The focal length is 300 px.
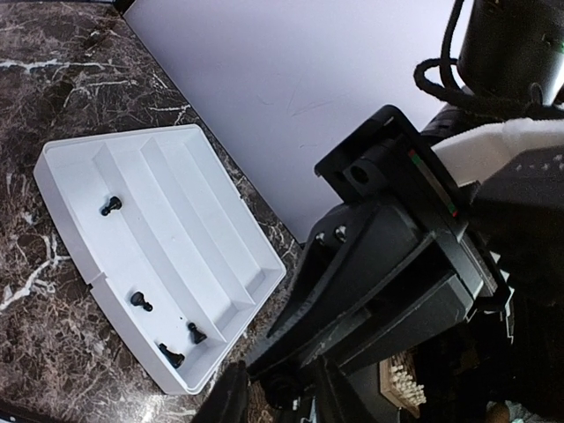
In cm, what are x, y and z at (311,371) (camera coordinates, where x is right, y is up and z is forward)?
(1.2, -5.2, 9.0)

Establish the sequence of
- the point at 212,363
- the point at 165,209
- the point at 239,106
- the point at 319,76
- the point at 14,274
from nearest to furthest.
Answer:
the point at 14,274
the point at 212,363
the point at 165,209
the point at 319,76
the point at 239,106

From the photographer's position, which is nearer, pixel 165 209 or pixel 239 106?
pixel 165 209

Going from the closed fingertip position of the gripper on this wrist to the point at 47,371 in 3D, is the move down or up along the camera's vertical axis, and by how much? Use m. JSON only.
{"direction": "down", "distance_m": 0.075}

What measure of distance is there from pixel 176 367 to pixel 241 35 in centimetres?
57.3

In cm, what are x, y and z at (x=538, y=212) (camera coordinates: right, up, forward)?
(5.3, 0.0, 4.5)

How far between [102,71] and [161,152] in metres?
0.18

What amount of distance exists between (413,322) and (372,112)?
53.1 centimetres

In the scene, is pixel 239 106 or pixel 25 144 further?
pixel 239 106

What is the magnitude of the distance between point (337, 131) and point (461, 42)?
313mm

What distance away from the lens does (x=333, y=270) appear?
0.316 ft

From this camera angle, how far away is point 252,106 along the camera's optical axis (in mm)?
598

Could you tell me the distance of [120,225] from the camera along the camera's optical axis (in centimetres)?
30.3

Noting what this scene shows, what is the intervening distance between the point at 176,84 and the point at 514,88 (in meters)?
0.64

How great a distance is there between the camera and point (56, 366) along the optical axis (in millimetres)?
183

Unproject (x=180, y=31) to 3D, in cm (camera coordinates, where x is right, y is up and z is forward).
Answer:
(-20.1, 38.7, 54.5)

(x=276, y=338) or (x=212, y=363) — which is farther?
(x=212, y=363)

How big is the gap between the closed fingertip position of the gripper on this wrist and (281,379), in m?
0.005

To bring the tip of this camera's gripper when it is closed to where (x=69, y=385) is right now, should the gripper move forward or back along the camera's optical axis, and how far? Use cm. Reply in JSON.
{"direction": "forward", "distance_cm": 9.0}

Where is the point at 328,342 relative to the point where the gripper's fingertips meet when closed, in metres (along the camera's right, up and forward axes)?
(0.016, 0.009, 0.005)

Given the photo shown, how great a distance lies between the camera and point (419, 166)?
96mm

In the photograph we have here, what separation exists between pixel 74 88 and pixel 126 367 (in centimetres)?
34.5

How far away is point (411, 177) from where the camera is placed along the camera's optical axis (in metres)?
0.09

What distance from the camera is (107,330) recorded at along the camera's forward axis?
0.790 ft

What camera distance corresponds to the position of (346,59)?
0.51 m

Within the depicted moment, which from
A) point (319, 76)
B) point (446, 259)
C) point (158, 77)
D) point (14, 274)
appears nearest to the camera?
point (446, 259)

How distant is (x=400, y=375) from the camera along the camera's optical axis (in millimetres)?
672
